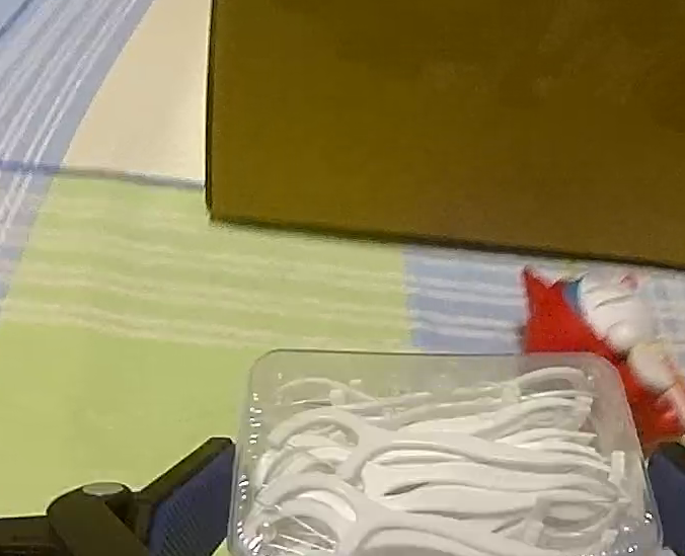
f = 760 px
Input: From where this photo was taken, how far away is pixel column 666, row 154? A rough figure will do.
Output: 10 inches from the camera.
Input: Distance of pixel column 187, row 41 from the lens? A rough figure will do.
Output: Maybe 14 inches.
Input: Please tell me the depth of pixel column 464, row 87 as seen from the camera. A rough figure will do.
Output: 9 inches from the camera.
